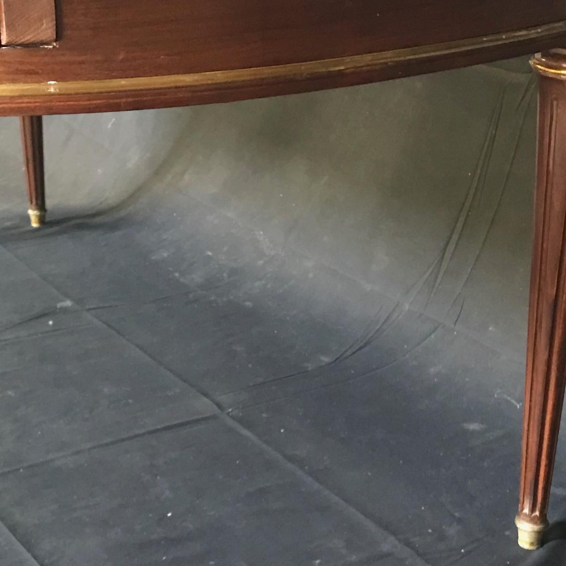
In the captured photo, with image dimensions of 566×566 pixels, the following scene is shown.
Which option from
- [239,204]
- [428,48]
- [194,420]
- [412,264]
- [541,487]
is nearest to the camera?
[428,48]

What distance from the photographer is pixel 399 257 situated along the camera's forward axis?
175 centimetres

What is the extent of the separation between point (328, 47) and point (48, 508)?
720mm

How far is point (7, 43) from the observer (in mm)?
653

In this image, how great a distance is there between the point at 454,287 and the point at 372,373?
0.19 meters

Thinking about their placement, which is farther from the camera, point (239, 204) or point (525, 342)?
point (239, 204)

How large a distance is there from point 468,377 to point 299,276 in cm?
40

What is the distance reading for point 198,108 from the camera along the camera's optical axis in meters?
2.23

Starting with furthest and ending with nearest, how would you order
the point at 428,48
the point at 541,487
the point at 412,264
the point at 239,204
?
1. the point at 239,204
2. the point at 412,264
3. the point at 541,487
4. the point at 428,48

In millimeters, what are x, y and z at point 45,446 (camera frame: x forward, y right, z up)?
(1384, -289, -199)

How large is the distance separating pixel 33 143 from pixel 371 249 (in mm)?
644

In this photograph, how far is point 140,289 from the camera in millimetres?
1861

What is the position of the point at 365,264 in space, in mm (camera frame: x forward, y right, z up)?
(1787, 128, 28)

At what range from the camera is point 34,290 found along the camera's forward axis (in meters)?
1.85

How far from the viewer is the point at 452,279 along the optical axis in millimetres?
1661

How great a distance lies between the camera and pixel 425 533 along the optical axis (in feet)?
4.06

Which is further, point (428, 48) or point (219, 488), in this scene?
point (219, 488)

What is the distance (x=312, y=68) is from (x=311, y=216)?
1.18 meters

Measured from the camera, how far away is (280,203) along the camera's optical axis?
6.51ft

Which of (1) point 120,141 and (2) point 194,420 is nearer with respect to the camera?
(2) point 194,420

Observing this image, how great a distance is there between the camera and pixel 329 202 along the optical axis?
1892 mm

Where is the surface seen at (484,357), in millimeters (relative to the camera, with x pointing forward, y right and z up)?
(1571, 274, -102)

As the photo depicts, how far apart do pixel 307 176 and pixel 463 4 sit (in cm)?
116
